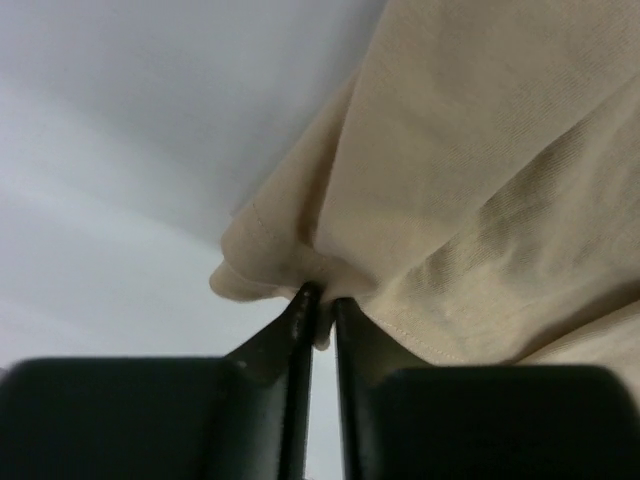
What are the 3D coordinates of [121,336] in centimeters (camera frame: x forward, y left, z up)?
(21.0, 11.0, -5.1)

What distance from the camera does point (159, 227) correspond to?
15.2cm

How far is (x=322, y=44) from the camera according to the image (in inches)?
3.95

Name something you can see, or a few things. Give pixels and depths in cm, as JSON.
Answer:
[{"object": "tan cloth", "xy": [480, 180], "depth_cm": 11.3}]

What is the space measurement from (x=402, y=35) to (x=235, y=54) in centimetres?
4.5

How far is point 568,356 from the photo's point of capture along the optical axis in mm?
151

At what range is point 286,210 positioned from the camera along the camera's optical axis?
128 mm

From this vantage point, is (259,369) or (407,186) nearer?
(259,369)

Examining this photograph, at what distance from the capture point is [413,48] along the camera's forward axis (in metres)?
0.095

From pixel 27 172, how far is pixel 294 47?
117 millimetres

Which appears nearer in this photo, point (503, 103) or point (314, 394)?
point (503, 103)

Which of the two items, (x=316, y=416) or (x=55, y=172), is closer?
(x=55, y=172)

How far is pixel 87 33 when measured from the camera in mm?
109

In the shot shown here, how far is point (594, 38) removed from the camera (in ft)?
0.288

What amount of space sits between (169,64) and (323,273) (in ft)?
0.265

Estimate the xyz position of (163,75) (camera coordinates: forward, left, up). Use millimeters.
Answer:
(113, 47, 48)

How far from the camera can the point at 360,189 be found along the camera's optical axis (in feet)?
0.390
